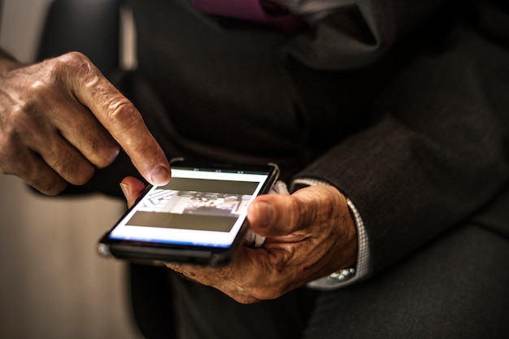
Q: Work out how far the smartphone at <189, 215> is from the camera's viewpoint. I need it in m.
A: 0.48
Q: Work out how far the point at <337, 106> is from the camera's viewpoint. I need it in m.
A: 0.63
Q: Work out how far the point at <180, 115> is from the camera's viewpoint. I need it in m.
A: 0.62
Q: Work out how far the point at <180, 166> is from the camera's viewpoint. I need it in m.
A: 0.54
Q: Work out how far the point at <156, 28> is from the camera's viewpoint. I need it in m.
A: 0.61
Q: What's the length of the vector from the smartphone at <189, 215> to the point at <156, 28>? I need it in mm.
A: 205
